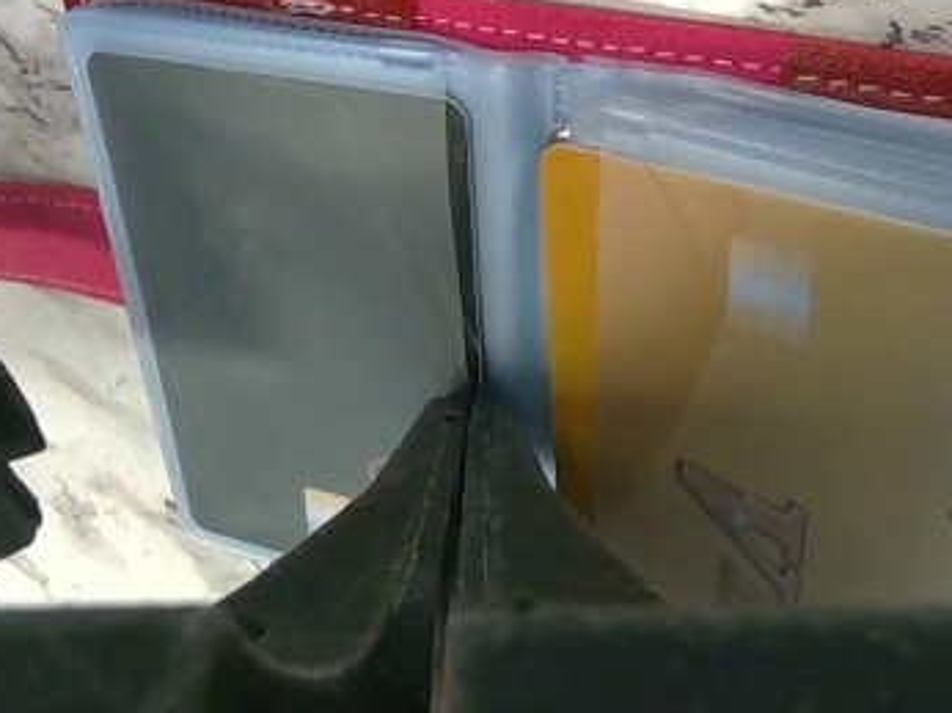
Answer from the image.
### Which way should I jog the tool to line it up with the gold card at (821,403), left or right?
right

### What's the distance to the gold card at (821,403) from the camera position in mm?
106 mm

